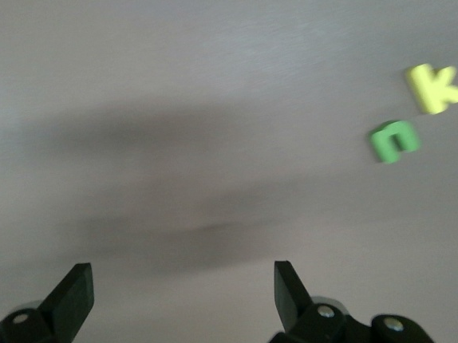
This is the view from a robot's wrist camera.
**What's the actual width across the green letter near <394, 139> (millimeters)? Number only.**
28

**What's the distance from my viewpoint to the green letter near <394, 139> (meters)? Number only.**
0.203

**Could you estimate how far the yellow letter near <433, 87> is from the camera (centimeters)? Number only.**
19.6

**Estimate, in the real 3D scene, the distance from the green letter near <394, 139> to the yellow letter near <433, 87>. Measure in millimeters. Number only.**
40

